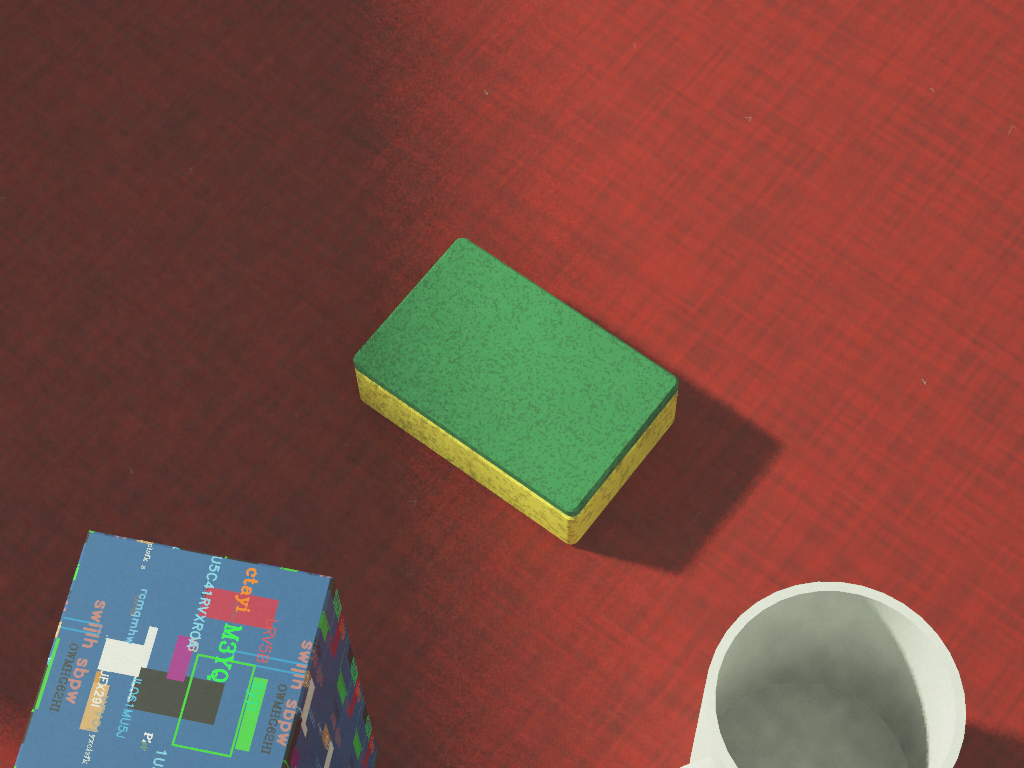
estimated 3D distance, the sponge at (516, 389) to the surface at (611, 516)	5.8 centimeters
the surface at (611, 516) depth estimate	77.4 centimeters
depth to the sponge at (516, 389)	76.1 centimeters
Euclidean the surface at (171, 734)–the surface at (414, 372)	22.4 centimeters
d_depth(the surface at (847, 630), the surface at (319, 685))	9.5 centimeters
